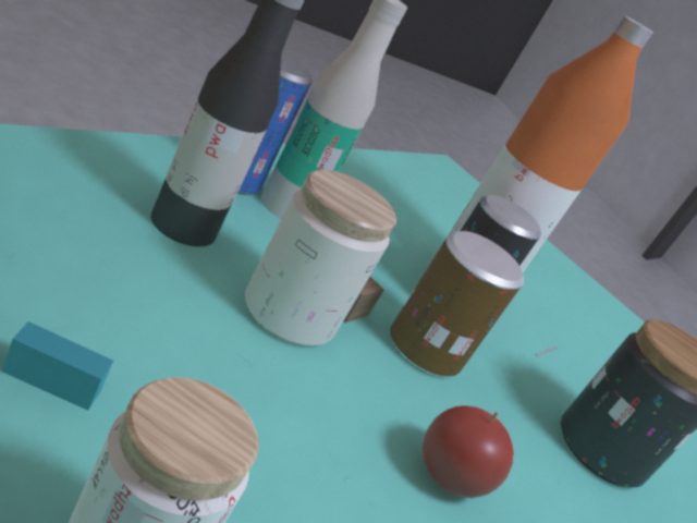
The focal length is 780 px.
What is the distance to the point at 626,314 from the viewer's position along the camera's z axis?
0.999m

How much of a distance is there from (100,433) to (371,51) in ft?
1.366

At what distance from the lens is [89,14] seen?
2.671 m

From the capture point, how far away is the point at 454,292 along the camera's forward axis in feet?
2.064

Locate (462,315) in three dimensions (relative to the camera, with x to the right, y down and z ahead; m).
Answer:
(0.093, 0.044, 0.634)

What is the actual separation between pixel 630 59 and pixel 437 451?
16.15 inches

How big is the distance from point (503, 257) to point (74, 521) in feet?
1.356

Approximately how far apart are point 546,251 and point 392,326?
1.428 feet

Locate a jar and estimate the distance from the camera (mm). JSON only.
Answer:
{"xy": [171, 458], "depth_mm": 325}

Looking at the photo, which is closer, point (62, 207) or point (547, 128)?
point (62, 207)

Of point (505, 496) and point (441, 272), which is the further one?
point (441, 272)

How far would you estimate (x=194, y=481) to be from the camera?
0.323 metres

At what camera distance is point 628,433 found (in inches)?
24.97

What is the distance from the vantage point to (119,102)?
7.306 ft

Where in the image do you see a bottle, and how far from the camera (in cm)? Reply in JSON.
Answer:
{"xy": [565, 132], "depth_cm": 72.0}

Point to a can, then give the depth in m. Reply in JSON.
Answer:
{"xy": [455, 304], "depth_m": 0.632}

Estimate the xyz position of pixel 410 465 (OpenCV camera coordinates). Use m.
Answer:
(0.044, 0.147, 0.561)

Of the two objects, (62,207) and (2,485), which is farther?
(62,207)

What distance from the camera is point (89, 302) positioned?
1.785 ft

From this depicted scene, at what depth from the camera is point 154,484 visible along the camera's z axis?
1.066 ft
